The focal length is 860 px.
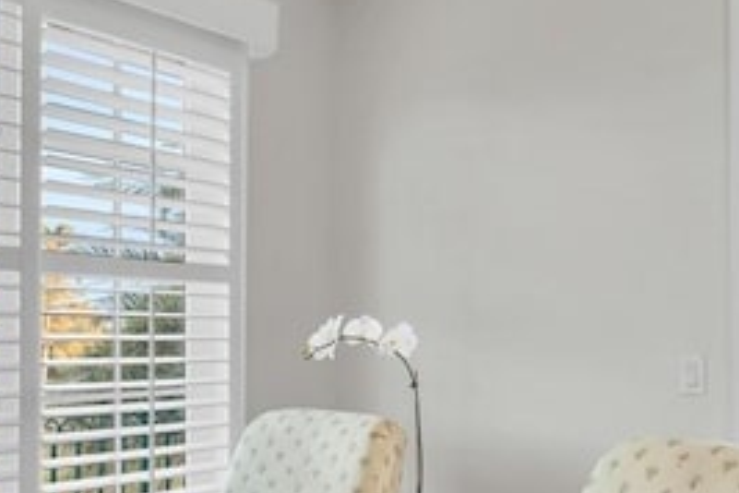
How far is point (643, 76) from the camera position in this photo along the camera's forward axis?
2648 mm

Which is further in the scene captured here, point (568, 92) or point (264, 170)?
point (264, 170)

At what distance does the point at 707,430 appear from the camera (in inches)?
93.4

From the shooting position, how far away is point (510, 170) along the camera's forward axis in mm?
2978

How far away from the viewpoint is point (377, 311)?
11.1 ft

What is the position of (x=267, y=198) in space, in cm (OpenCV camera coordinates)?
(-39, -17, 338)

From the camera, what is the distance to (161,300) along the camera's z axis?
2.92 meters

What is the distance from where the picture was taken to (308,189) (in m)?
3.54

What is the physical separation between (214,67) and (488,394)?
4.94ft

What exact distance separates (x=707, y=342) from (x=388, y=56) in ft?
5.63

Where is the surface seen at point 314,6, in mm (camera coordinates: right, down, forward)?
(-218, -956, 3644)

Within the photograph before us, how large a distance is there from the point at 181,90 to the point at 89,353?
961 mm

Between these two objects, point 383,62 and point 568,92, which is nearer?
point 568,92

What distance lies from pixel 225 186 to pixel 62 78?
669mm

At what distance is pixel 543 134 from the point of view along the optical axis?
2892 mm

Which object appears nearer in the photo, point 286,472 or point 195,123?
point 286,472

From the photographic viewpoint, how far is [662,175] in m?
2.56

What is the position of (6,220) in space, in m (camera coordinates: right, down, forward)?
(-1.03, -0.06, 2.50)

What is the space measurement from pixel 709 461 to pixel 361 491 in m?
1.04

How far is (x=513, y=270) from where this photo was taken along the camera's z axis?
292cm

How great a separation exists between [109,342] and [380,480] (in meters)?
0.98
